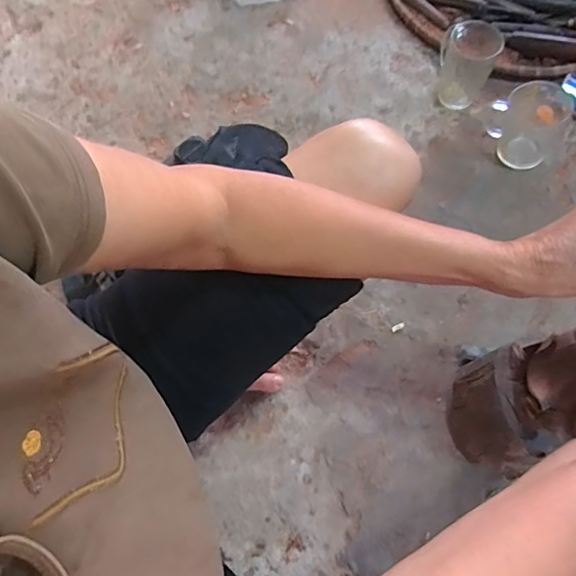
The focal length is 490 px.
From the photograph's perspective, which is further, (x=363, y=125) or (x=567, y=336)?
(x=567, y=336)

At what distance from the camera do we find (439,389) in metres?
0.66

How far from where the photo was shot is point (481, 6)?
83.5cm

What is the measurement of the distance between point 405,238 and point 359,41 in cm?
64.3

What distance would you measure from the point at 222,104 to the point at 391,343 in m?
0.48

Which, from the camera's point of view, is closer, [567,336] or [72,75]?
[567,336]

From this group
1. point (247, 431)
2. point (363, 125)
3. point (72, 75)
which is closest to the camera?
point (363, 125)

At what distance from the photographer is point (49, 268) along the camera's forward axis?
0.22 meters

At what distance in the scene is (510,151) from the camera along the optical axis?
74.8cm

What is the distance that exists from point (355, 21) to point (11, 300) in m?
0.87

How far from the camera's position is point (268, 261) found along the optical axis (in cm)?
35.6

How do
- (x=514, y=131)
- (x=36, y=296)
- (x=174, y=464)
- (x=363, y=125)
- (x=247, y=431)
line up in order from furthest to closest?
(x=514, y=131)
(x=247, y=431)
(x=363, y=125)
(x=174, y=464)
(x=36, y=296)

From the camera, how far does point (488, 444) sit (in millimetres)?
549

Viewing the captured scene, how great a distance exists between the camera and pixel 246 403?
66.3 cm

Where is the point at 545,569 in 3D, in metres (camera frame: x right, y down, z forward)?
(0.144, 0.158, 0.276)

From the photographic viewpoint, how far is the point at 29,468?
21.6 centimetres

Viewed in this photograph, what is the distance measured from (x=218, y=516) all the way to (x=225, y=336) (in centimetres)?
30.3

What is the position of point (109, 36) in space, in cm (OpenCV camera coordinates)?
(-31.2, -44.0, 86.0)

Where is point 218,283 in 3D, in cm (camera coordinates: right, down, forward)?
(-6.0, -0.4, 42.6)

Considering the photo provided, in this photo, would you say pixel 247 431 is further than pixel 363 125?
Yes

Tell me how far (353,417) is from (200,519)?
37.5 centimetres

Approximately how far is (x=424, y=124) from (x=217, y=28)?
1.341 feet

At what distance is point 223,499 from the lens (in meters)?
0.62
